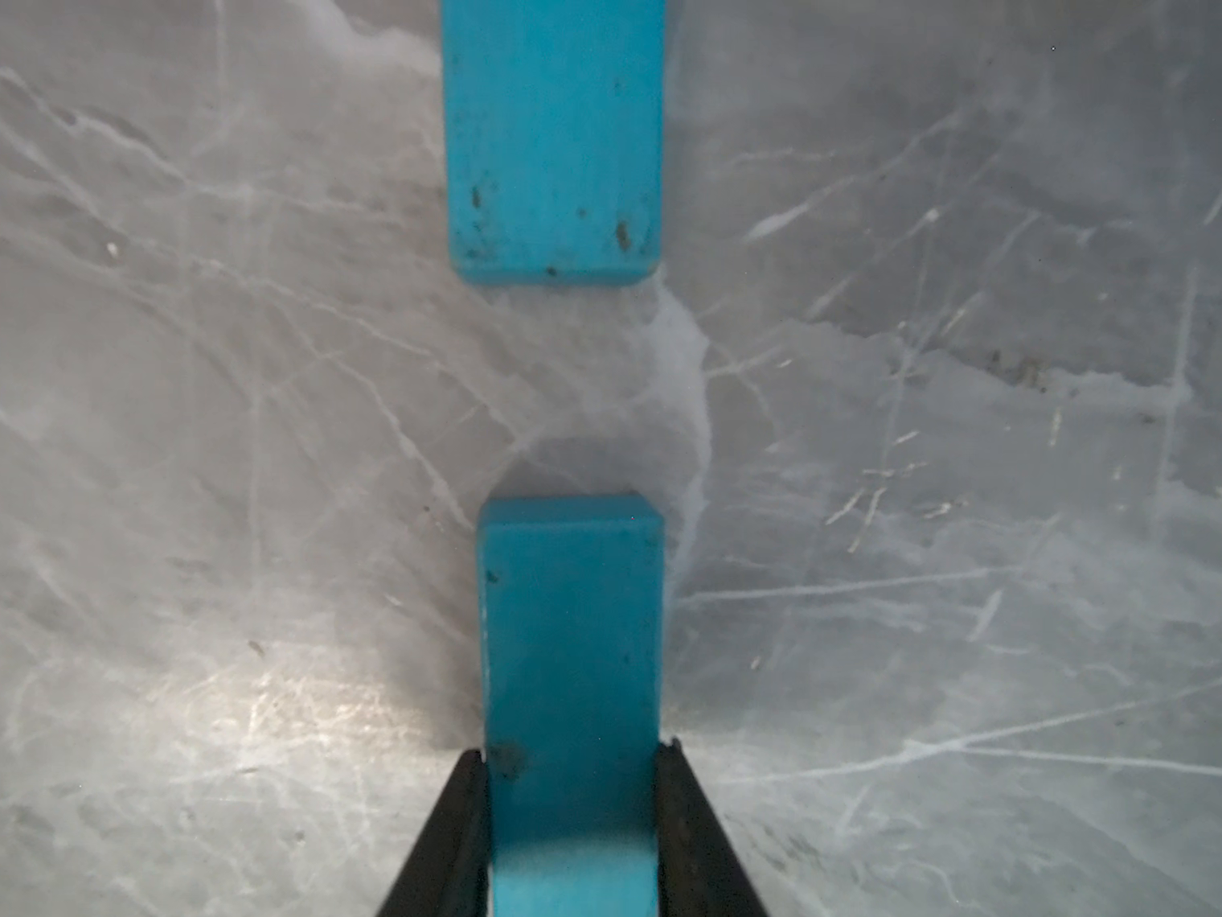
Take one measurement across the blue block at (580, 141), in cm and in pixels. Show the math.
True size: about 2.9 cm
Edge pixels: (445, 141), (661, 141)
Size in the image = 661 - 445 = 216 px
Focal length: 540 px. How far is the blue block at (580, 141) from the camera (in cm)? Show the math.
Depth = focal length * true size / size in the image = 540 * 2.9 / 216 = 7.2 cm
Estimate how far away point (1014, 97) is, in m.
0.092
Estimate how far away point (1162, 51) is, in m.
0.093
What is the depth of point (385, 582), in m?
0.097
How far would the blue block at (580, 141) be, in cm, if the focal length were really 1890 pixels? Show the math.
Depth = focal length * true size / size in the image = 1890 * 2.9 / 216 = 25.4 cm
